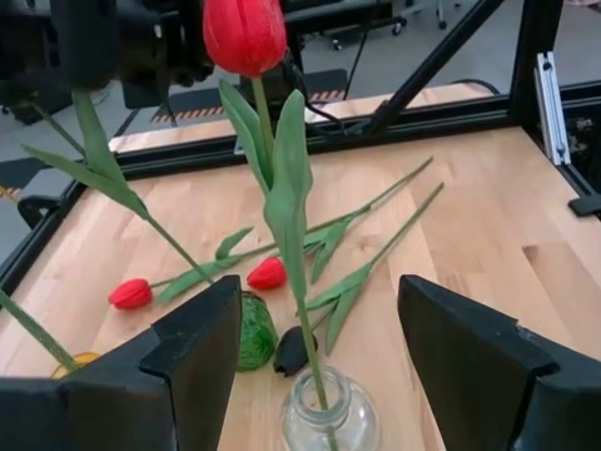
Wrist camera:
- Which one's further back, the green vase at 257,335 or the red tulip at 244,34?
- the green vase
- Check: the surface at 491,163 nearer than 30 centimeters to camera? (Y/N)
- N
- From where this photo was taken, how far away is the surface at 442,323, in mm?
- roughly 83 millimeters
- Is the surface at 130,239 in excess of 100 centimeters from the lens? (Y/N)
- N
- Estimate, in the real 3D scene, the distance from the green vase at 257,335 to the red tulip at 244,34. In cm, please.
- roughly 26.9 centimeters
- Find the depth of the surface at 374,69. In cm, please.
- roughly 296.6 centimeters
